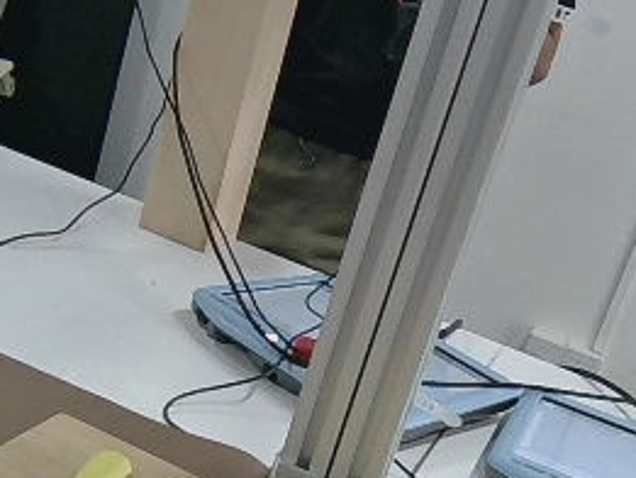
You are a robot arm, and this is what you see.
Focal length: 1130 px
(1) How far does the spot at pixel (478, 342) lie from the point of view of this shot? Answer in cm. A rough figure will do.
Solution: 131 cm
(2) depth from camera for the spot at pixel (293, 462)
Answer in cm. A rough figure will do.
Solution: 66 cm
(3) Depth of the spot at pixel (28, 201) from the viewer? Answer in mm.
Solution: 1368 mm
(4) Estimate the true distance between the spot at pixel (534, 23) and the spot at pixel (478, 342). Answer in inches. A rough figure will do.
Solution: 31 in
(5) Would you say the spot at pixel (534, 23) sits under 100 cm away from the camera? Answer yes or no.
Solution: Yes
